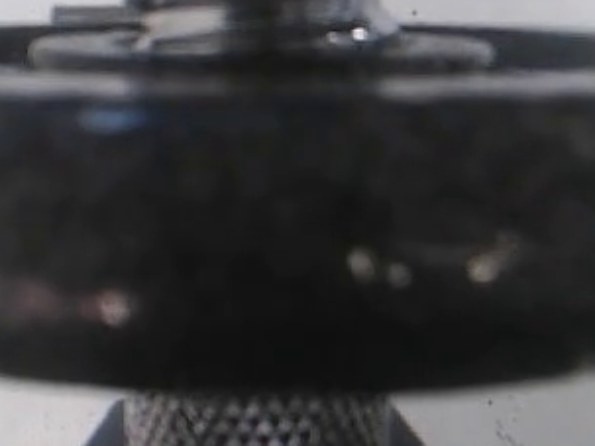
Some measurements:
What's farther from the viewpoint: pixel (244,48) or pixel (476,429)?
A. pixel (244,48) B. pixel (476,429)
B
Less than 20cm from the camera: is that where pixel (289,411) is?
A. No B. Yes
B
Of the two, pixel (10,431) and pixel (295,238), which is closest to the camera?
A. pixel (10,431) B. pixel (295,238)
B
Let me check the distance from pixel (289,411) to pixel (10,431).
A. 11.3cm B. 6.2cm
A
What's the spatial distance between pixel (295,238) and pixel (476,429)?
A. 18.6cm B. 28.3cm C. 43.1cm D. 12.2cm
D
